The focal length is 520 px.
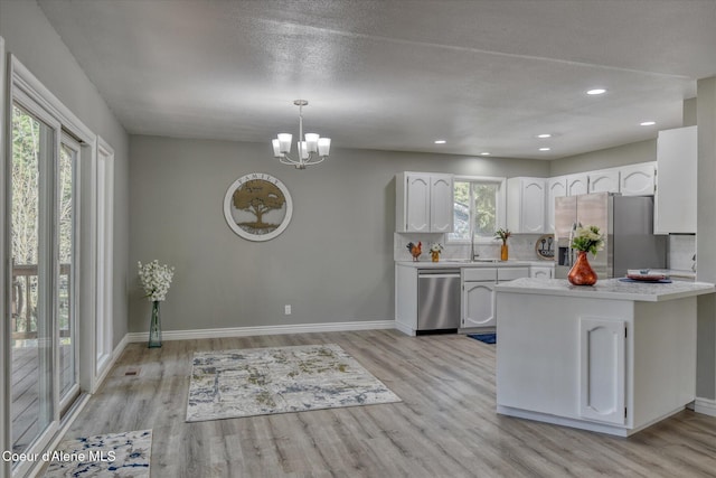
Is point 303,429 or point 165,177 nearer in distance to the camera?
point 303,429

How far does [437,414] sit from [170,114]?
359cm

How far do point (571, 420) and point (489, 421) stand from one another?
520 mm

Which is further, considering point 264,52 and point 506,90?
point 506,90

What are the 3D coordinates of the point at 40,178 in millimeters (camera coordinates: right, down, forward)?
(-1753, -334, 2881)

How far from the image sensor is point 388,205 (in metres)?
7.01

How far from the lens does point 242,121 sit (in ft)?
17.1

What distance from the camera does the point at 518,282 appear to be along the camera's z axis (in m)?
3.77

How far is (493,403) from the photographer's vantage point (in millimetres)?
3885

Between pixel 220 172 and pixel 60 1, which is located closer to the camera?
pixel 60 1

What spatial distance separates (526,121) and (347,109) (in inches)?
71.5

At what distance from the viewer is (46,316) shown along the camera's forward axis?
2979mm

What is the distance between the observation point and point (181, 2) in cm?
255

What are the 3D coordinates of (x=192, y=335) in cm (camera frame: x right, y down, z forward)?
(-196, 114, 618)

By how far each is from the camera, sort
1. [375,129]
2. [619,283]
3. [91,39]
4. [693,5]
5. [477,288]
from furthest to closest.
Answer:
[477,288] > [375,129] > [619,283] > [91,39] > [693,5]

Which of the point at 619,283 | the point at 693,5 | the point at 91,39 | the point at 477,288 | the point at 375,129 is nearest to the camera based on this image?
the point at 693,5

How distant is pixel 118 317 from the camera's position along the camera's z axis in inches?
208

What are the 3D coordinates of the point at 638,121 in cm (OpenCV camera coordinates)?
(273, -114, 508)

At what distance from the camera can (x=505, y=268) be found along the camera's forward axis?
6848 millimetres

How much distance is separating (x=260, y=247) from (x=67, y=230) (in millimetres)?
2946

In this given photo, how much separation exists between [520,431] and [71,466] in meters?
2.64

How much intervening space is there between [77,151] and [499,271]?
503cm

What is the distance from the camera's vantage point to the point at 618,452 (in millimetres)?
3012
